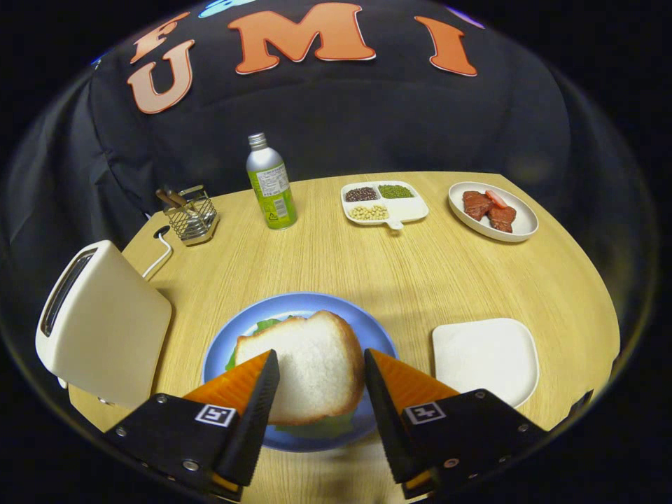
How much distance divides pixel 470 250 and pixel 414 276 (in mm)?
128

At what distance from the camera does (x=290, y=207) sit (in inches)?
16.03

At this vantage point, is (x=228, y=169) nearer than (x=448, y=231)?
No

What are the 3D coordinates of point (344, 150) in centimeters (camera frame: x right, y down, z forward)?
(2.9, -32.8, 59.1)

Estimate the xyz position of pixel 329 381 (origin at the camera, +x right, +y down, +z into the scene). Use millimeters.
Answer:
(-3, 96, 126)

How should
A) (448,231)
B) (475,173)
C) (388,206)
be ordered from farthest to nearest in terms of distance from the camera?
1. (475,173)
2. (388,206)
3. (448,231)

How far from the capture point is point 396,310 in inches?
10.53

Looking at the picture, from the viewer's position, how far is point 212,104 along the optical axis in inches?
17.90

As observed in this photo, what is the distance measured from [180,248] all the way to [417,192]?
1.823 feet

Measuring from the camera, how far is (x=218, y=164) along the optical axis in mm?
618

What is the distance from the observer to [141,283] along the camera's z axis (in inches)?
8.42

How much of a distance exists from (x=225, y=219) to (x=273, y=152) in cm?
23.1

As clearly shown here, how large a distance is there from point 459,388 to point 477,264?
0.720 ft

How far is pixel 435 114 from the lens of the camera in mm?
485

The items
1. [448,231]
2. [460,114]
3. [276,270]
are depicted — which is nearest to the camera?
[276,270]

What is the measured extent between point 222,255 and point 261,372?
0.33 m

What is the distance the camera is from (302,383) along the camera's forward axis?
0.421ft

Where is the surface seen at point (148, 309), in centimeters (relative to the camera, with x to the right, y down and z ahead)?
(-24.2, 8.2, 21.4)

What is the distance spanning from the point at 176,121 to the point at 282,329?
785 millimetres

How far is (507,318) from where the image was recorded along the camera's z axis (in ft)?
0.74

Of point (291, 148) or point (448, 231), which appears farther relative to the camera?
point (291, 148)

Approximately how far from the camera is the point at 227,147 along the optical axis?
0.57 meters

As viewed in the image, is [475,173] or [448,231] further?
[475,173]
